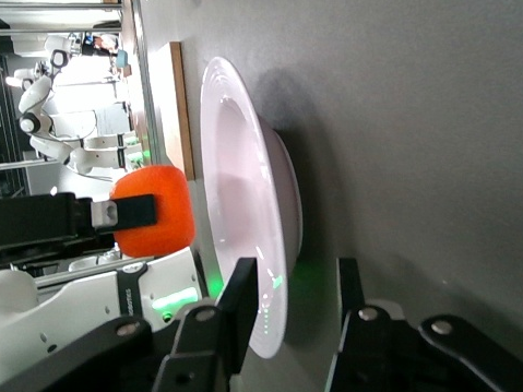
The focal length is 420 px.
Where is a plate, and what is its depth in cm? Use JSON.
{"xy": [253, 208], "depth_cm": 35.7}
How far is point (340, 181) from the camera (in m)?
0.23
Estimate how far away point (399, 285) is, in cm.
18.9
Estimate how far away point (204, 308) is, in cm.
12.4
